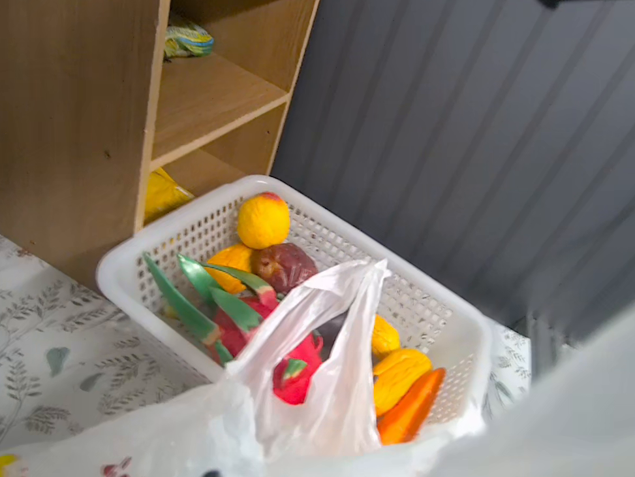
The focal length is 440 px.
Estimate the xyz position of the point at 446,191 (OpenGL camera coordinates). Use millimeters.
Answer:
(205, 69, -681)

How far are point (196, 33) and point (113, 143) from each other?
28.5 centimetres

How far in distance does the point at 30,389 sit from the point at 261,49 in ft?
1.561

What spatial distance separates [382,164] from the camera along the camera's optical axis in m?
0.702

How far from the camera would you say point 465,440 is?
3.56 inches

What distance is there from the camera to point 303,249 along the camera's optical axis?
576 mm

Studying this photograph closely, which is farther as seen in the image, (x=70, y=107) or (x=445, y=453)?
(x=70, y=107)

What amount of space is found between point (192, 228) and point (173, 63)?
0.772 ft

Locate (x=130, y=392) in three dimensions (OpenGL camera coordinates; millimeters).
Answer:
(-177, -138, -430)

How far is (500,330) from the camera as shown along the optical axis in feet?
2.194

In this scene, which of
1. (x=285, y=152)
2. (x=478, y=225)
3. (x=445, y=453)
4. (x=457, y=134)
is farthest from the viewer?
(x=285, y=152)

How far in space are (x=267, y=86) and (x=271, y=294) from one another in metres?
0.323

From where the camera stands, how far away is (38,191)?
46.0 centimetres

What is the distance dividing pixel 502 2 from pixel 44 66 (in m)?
0.509

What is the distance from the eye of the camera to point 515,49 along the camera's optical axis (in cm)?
56.0

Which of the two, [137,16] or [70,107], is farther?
[70,107]

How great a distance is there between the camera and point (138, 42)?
13.55 inches

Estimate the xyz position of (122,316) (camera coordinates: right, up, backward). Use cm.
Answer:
(-20.9, -7.9, -48.8)

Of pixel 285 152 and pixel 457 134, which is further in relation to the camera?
pixel 285 152

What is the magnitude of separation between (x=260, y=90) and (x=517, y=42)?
346 mm

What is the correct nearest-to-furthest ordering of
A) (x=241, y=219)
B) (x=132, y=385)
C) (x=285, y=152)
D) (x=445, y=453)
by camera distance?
1. (x=445, y=453)
2. (x=132, y=385)
3. (x=241, y=219)
4. (x=285, y=152)

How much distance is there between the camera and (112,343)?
0.461 metres

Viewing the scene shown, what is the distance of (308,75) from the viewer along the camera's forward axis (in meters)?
0.684
